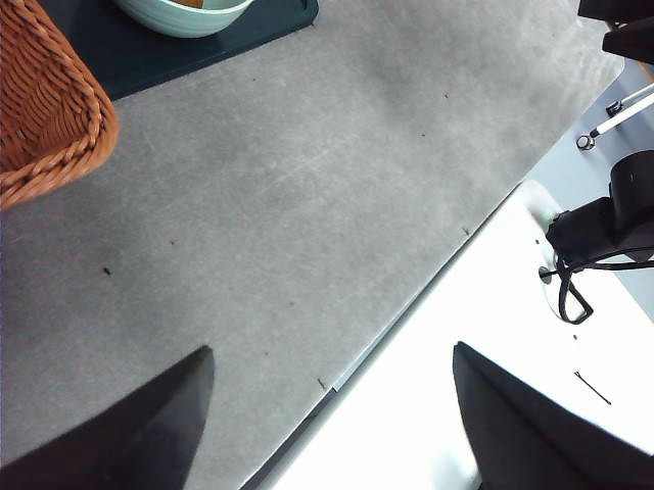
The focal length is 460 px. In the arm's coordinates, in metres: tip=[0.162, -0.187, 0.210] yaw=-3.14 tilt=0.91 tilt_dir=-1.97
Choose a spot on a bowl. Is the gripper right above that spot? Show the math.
Bowl: pixel (183, 18)
Where the gripper would land: (192, 424)
Error right in the picture ~ -0.051 m
Error up in the picture ~ 0.245 m
Picture right, in the arm's axes = (cos(yaw), sin(yaw)) = (cos(-3.14), sin(-3.14)) = (-1.000, -0.002)
Picture up, in the arm's axes = (-sin(yaw), cos(yaw)) = (0.002, -1.000)
Move = error right * picture right + error up * picture up = -0.051 * (-1.000, -0.002) + 0.245 * (0.002, -1.000) = (0.051, -0.245) m
Goal = tip + move = (0.162, -0.187) + (0.051, -0.245) = (0.213, -0.432) m
Length of the move = sqrt(0.051**2 + (-0.245)**2) = 0.250 m
Lined up (within 0.02 m)? 0.250 >= 0.02, so no
